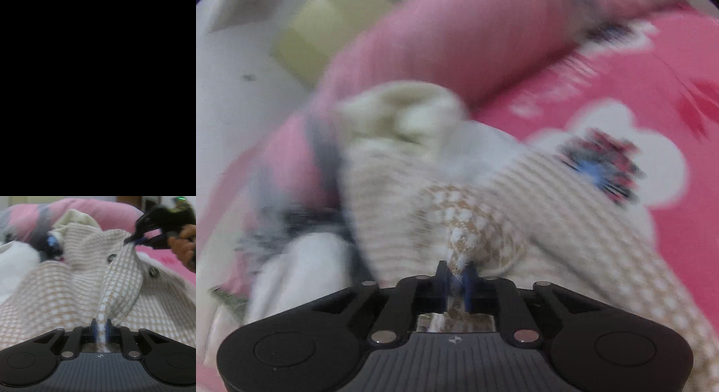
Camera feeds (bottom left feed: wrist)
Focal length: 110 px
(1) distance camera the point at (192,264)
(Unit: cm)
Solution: 13 cm.
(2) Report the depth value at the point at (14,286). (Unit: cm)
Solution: 23 cm.
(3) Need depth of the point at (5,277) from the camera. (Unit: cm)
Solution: 22 cm.
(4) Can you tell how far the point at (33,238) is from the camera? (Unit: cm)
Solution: 43 cm.
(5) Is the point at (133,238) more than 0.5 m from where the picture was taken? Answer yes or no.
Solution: No.
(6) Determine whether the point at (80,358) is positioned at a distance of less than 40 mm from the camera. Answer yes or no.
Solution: No.
